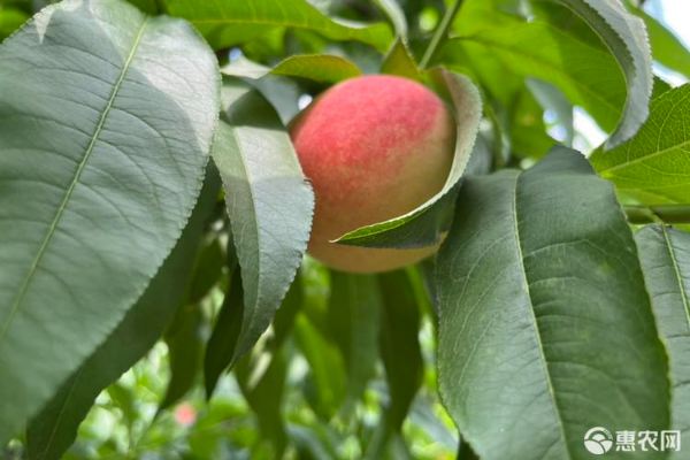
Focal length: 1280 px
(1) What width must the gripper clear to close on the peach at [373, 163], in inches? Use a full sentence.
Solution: The peach at [373, 163] has a width of 2.2 in.
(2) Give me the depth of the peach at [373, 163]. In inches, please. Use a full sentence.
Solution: In this image, the depth of the peach at [373, 163] is roughly 17.8 in.
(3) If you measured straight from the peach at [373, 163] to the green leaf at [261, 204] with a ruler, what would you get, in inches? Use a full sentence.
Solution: From the peach at [373, 163] to the green leaf at [261, 204] it is 2.9 in.
